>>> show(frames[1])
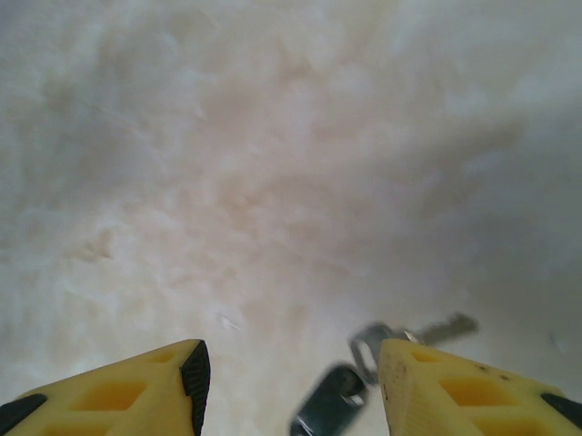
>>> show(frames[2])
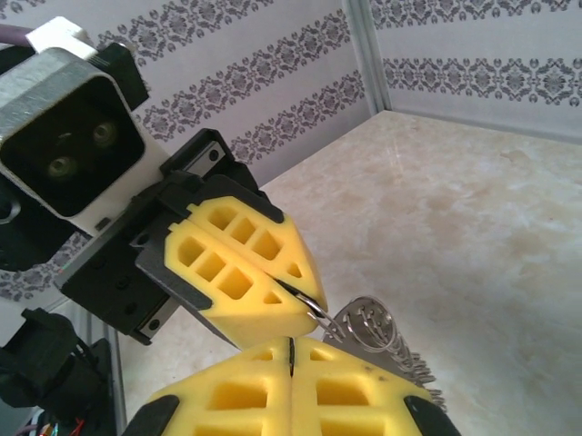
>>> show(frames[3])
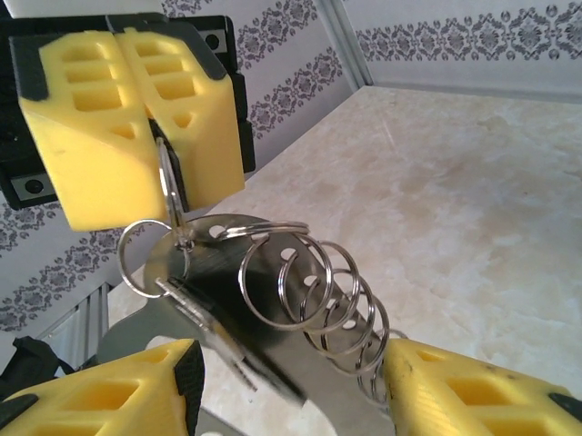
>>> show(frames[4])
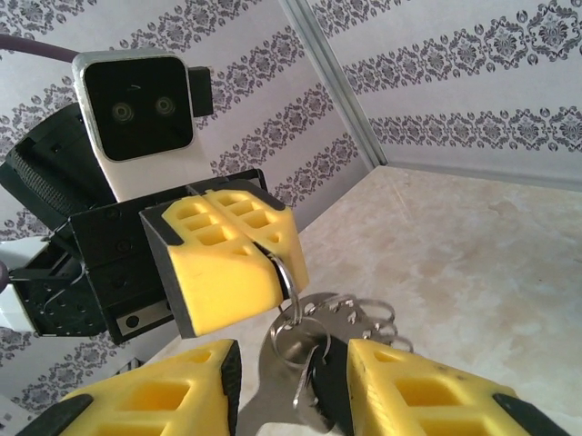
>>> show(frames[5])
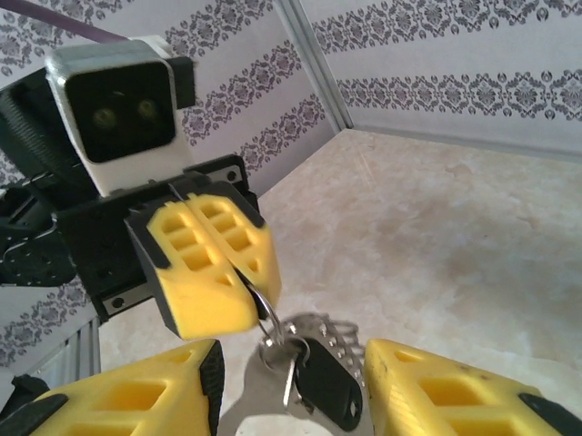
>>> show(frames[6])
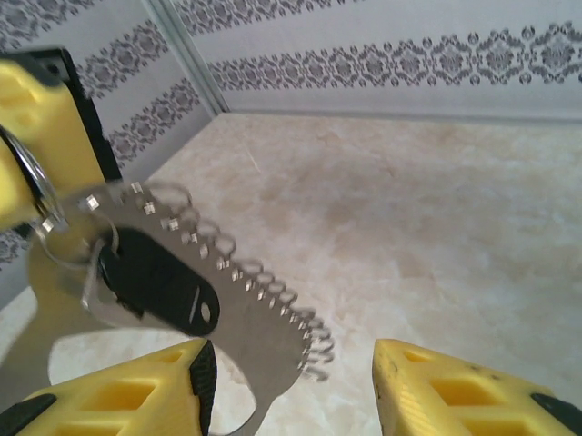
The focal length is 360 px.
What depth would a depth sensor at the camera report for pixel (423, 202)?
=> 0.424 metres.
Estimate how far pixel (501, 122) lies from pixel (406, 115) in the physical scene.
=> 0.145 metres.
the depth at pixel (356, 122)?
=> 0.603 metres.
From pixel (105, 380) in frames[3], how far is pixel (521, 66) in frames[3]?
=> 0.627 metres.
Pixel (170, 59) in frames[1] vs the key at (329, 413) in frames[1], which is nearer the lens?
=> The key at (329, 413) in frames[1].
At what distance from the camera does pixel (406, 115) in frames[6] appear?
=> 0.580 metres.
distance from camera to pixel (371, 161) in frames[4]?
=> 0.896 metres.
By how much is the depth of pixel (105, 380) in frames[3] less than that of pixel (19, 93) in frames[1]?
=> 0.429 metres.
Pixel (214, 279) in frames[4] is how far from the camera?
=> 0.116 metres.
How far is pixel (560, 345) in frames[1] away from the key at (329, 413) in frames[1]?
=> 0.092 metres.
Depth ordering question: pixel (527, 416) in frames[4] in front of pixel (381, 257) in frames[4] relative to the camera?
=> Yes.
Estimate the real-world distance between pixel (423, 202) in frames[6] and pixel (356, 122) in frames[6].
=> 0.235 metres.
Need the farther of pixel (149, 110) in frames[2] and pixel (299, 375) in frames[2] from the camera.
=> Pixel (149, 110) in frames[2].
